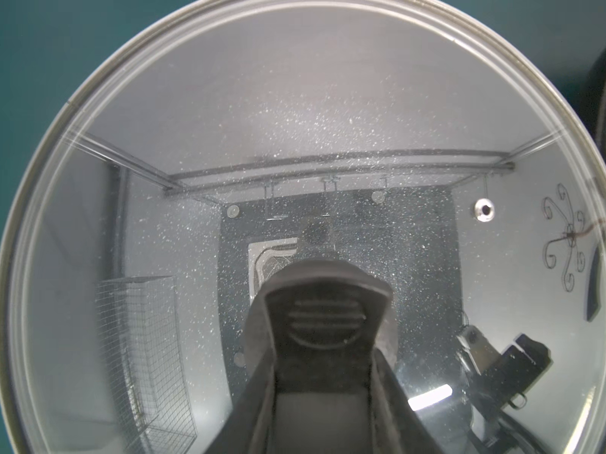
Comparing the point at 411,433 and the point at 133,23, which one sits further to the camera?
the point at 133,23

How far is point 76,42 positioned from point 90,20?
22mm

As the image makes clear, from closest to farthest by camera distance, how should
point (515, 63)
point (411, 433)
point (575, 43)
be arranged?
point (411, 433) → point (515, 63) → point (575, 43)

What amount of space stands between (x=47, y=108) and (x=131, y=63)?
0.19 m

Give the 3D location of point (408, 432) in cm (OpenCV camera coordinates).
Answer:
(2.6, 4.7, 6.1)

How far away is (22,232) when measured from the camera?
0.11m

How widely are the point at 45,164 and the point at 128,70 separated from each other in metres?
0.05

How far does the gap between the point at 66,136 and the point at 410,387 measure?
20.9 centimetres

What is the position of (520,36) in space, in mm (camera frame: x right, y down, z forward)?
(192, -157, 204)

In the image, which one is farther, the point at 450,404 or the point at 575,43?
the point at 575,43

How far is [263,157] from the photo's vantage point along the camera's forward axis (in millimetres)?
149

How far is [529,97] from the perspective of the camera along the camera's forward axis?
111 mm

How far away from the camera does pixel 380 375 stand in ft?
0.26

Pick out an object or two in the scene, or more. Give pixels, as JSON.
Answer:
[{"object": "glass pot lid", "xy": [316, 117]}]

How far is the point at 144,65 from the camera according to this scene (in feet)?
0.39

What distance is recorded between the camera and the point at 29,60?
0.773 feet

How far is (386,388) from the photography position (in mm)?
74

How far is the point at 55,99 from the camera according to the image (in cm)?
23.4
